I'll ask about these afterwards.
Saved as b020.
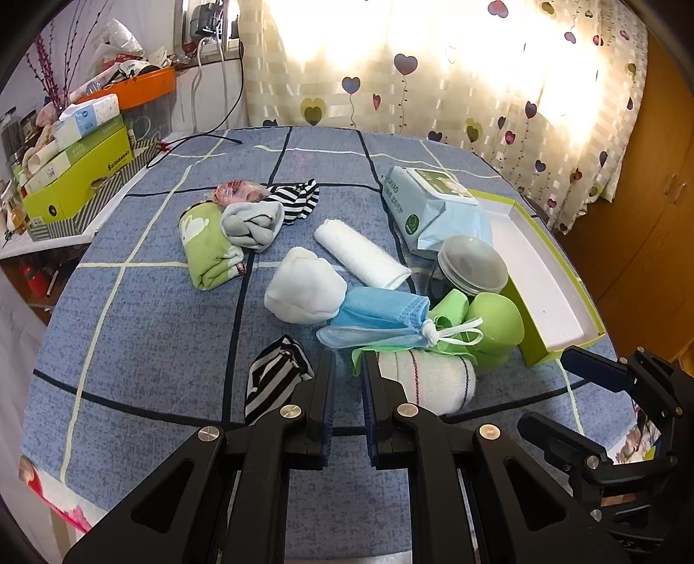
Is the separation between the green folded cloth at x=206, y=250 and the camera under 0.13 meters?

No.

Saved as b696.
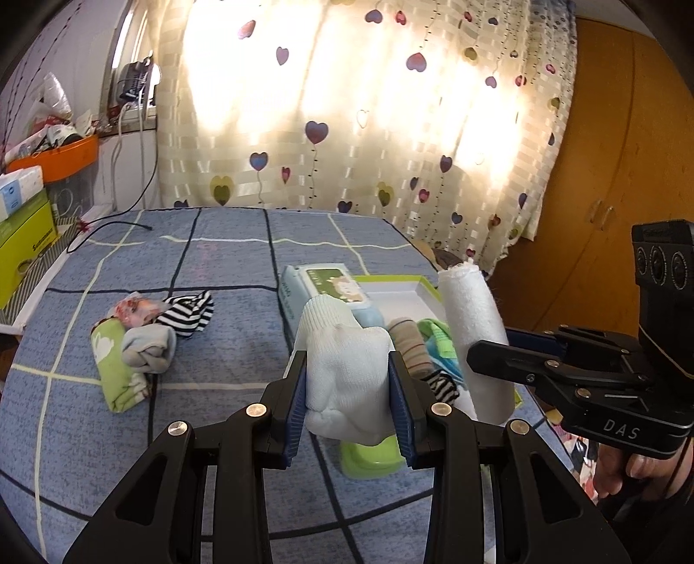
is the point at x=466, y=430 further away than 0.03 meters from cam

Yes.

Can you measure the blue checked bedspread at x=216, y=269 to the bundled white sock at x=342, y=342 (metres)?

0.355 meters.

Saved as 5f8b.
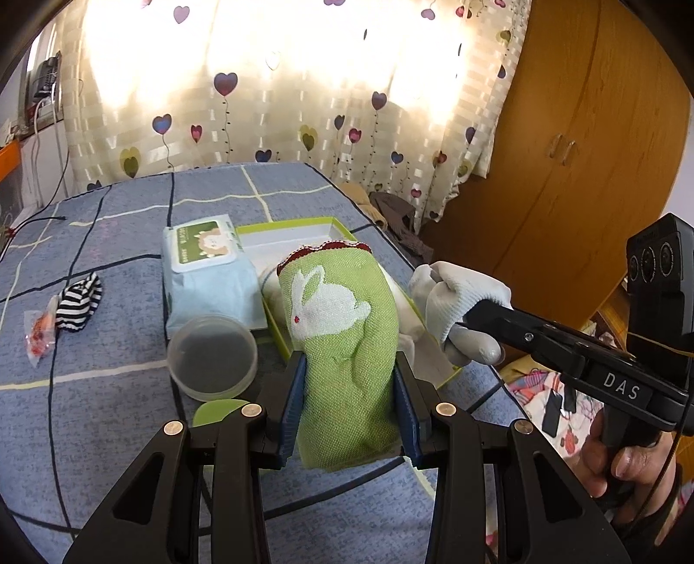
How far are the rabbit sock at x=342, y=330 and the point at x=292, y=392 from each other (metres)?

0.036 meters.

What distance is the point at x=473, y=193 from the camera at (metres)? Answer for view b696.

0.867 meters.

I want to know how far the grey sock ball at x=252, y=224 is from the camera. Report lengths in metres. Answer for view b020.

0.222 meters.

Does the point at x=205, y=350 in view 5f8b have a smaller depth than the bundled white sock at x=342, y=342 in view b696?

No.

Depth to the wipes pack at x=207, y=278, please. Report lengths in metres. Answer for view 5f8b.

0.210 meters.

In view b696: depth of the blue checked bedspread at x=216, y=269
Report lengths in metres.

0.393 meters.

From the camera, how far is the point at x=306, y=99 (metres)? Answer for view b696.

0.555 meters.

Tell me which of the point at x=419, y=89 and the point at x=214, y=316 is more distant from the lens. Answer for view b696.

The point at x=419, y=89.

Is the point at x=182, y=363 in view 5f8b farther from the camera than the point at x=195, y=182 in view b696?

No.

